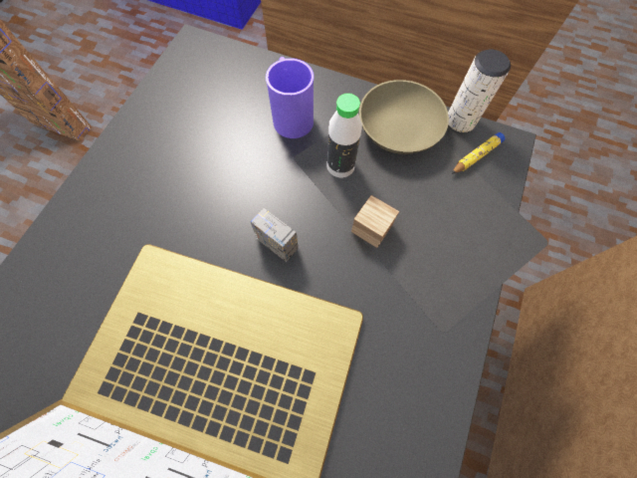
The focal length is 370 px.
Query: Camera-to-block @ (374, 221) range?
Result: 536 millimeters.
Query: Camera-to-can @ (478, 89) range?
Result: 561 millimeters.
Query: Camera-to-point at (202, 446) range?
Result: 459 millimeters.
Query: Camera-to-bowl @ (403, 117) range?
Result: 661 millimeters.
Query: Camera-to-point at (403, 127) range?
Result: 653 millimeters.
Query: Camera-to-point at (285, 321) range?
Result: 517 millimeters.
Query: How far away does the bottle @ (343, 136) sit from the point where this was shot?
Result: 520 millimeters.
